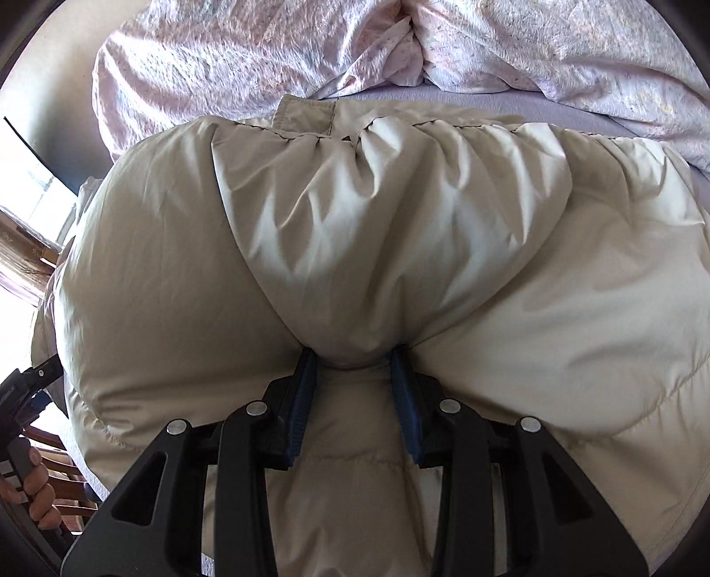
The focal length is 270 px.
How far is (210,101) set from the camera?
263mm

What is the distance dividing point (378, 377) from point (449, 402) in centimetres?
4.2

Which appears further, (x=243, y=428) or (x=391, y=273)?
(x=391, y=273)

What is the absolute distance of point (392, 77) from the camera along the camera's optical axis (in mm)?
235

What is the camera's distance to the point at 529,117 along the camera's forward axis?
0.573 ft

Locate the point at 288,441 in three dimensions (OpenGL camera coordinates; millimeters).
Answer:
(-18, -44, -68)

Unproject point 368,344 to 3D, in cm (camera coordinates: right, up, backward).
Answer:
(0.6, -2.2, -10.7)

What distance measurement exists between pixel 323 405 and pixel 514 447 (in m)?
0.078

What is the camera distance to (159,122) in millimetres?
285

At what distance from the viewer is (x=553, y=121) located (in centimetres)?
16.7

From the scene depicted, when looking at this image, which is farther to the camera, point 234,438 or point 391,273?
point 391,273

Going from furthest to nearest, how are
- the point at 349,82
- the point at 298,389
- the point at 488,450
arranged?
the point at 349,82 > the point at 298,389 > the point at 488,450

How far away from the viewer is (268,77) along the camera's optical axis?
23.8cm

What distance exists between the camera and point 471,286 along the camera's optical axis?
0.095 m

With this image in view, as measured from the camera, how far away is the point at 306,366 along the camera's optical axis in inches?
4.09

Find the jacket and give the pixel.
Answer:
[377,231]

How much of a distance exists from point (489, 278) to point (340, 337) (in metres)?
0.061

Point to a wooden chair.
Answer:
[58,471]

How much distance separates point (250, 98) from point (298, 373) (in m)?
0.327
